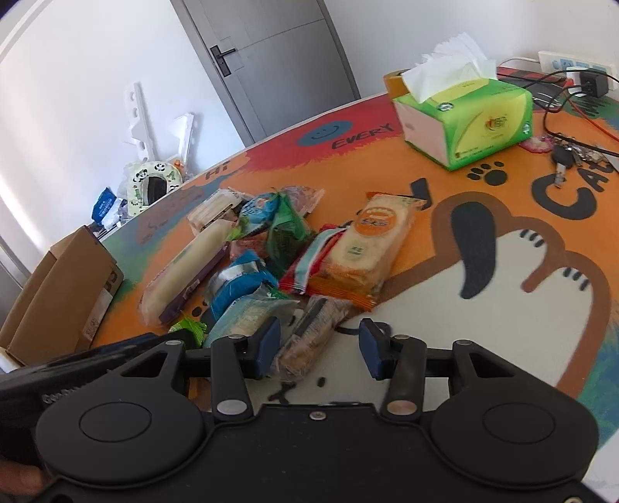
Operator: how far apart the spot at (116,312) and the spot at (529,298)
I need it in inches. Return JSON.
Robot: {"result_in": 16.6}
Operator: Compare the depth of the spot at (108,240) and the spot at (276,389). Which is farther? Return JSON.
Robot: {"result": "spot at (108,240)"}
Operator: Depth estimate for the spot at (100,325), please. I need it in inches. Return JSON.
Robot: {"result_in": 11.7}
Operator: I need the actual distance from the spot at (100,325) to the spot at (211,150), not the on-screen one. I need it in inches. Return JSON.
Robot: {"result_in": 69.7}
Operator: Tell which is farther away: the spot at (196,396) or the spot at (529,298). Return JSON.
Robot: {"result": "spot at (196,396)"}
Operator: Let me check the distance from the spot at (108,240) to the spot at (276,389). I need it in inches. Return JSON.
Robot: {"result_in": 23.9}
Operator: camera to the spot at (116,312) distance pls
I need it in inches. Return JSON.
Robot: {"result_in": 11.9}
Operator: Depth reading at the spot at (211,150)? I need it in inches. Return JSON.
Robot: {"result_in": 71.1}
